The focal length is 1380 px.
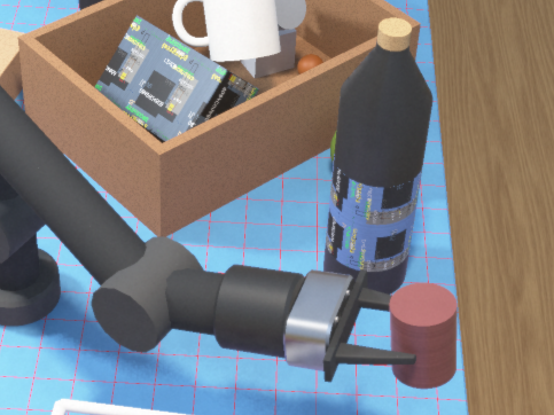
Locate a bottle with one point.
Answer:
(379, 162)

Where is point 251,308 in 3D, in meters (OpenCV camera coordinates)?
(-0.020, 0.082, 1.116)

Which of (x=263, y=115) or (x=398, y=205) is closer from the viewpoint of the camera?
(x=398, y=205)

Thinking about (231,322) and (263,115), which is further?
(263,115)

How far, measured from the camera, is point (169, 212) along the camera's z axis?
57.84 inches

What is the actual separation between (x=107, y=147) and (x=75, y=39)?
0.556 ft

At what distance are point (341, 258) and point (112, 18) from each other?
0.425 m

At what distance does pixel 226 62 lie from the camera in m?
1.722

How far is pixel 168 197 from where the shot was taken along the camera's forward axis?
1.453 meters

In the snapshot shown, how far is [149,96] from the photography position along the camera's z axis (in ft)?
5.055

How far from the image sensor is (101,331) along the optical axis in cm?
138.4

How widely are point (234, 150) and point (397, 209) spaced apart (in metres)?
0.220

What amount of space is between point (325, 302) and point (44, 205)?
0.262 meters

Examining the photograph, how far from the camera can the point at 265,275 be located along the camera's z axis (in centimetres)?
113.1

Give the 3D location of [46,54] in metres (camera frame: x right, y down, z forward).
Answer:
(-0.255, -0.169, 1.522)

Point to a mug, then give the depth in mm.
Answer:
[234,17], 1518 mm

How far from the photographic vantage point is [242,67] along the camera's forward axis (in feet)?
5.630

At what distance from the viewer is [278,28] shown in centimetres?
159.6
